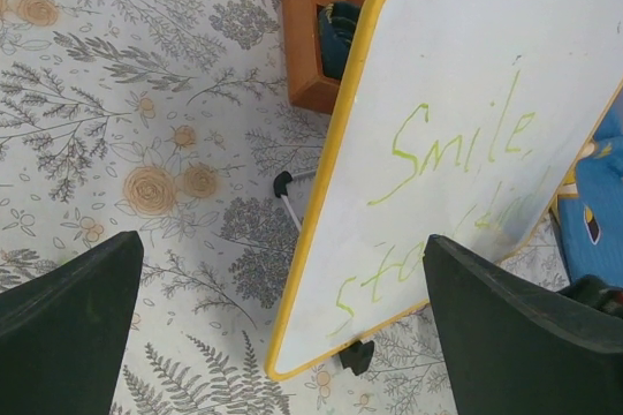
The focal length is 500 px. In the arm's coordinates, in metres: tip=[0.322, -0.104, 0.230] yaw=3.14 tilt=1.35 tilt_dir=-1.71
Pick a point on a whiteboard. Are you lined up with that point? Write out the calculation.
Whiteboard: at (499, 46)
Going straight down, the gripper lands at: (117, 334)
Offset right in the image ≈ 0.135 m
Offset up in the image ≈ 0.135 m
Image right, in the arm's axes = (cos(yaw), sin(yaw)) = (cos(3.14), sin(3.14)) = (-1.000, 0.002)
Image up, in the arm's axes = (-sin(yaw), cos(yaw)) = (-0.002, -1.000)
Move = offset right × image right + offset up × image up = 0.135 × (-1.000, 0.002) + 0.135 × (-0.002, -1.000) = (-0.135, -0.135) m
Goal = tip + move = (0.322, -0.104) + (-0.135, -0.135) = (0.187, -0.239) m
Distance to move = √((-0.135)² + (-0.135)²) = 0.191 m
Lined up (within 0.02 m)? 0.191 ≥ 0.02, so no
